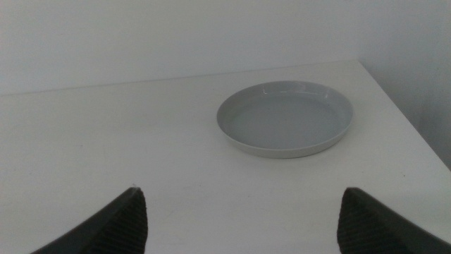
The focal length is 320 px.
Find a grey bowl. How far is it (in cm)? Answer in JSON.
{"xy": [284, 118], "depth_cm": 45.4}
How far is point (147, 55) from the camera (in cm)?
61.6
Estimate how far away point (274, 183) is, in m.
0.355
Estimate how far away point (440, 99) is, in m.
0.589
